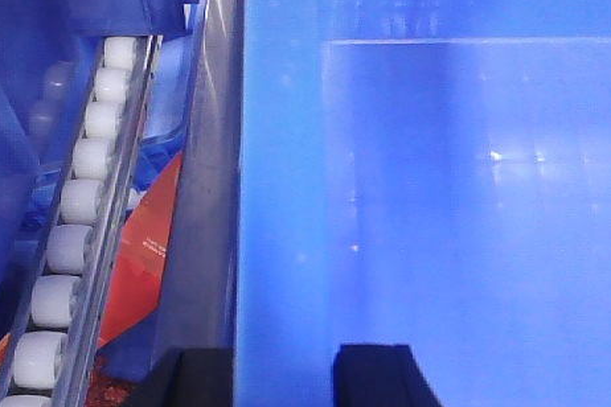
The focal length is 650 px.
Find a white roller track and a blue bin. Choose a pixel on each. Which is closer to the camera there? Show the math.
White roller track: at (68, 257), depth ≈ 40.6 cm
Blue bin: at (463, 243), depth ≈ 28.4 cm
Depths: 28.4 < 40.6
Closer to the camera: blue bin
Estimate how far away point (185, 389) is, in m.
0.097
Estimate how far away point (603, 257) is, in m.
0.285
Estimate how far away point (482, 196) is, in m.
0.296
